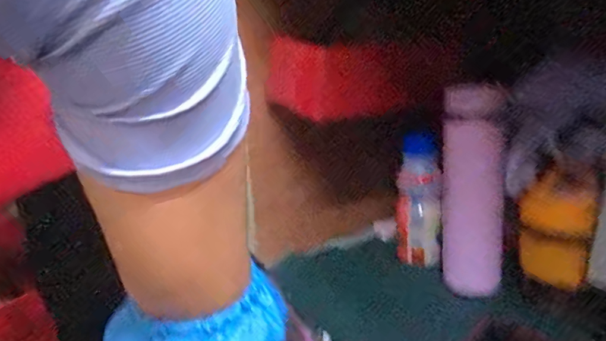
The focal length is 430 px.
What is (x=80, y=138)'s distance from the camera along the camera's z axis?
0.175 m

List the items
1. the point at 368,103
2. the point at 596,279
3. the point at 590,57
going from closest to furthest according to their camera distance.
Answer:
the point at 590,57 → the point at 596,279 → the point at 368,103

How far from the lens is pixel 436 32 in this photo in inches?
16.21

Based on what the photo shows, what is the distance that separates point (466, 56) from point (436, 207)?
202mm

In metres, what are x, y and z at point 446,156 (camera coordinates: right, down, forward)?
(0.167, -0.016, 0.505)

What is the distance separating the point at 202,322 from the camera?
0.741 feet

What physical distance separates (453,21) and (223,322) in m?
0.316

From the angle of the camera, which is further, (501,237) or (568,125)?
(501,237)

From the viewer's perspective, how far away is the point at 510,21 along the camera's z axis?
33.0 cm

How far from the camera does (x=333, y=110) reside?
1.945 feet

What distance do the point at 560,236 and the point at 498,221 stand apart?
0.072 m

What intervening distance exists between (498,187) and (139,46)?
1.393 ft

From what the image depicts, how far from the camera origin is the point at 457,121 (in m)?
0.470

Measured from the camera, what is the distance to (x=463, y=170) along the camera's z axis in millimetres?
498

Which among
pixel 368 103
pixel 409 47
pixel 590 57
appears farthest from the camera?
pixel 368 103

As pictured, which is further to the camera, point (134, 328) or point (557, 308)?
point (557, 308)

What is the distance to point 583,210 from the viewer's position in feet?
1.327

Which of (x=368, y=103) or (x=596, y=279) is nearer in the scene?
(x=596, y=279)

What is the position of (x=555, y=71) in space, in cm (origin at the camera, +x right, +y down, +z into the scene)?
(20.6, -8.1, 35.3)

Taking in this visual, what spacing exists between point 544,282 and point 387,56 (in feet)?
0.934

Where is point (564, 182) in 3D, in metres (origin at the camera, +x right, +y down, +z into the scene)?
(0.259, 0.012, 0.428)

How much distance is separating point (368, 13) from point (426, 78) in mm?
93

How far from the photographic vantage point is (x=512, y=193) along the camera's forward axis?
1.520ft
